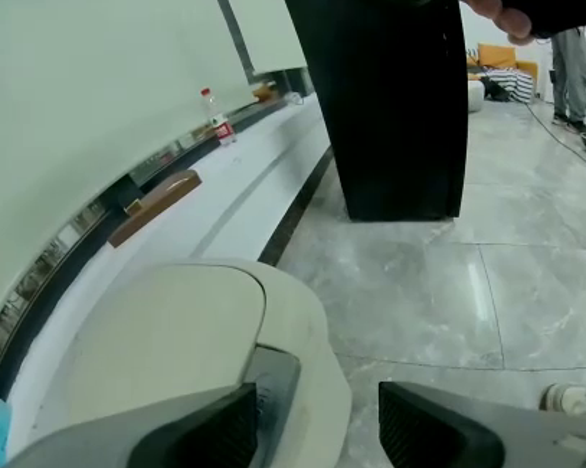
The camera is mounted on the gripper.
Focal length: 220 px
(1) Which has the larger depth value, pixel column 228, row 225 or pixel column 318, row 154? Answer in JSON.
Solution: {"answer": "pixel column 318, row 154"}
(2) Where along the depth axis is pixel column 447, row 231, counting from the camera (cm)? Answer in JSON.
Solution: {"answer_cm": 63.7}
(3) pixel column 280, row 82 further than 300 centimeters from cam
Answer in JSON.
Solution: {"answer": false}
(4) Say the depth of pixel column 344, row 236. Use cm. Answer in JSON.
Solution: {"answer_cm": 78.6}
(5) Of pixel column 373, row 444 and pixel column 197, row 144, which lies nearer to the camera? Answer in JSON.
Solution: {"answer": "pixel column 373, row 444"}
(6) Between pixel column 344, row 236 and pixel column 447, row 231, how far is it (cm)? Answer in JSON.
Solution: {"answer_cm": 36.0}
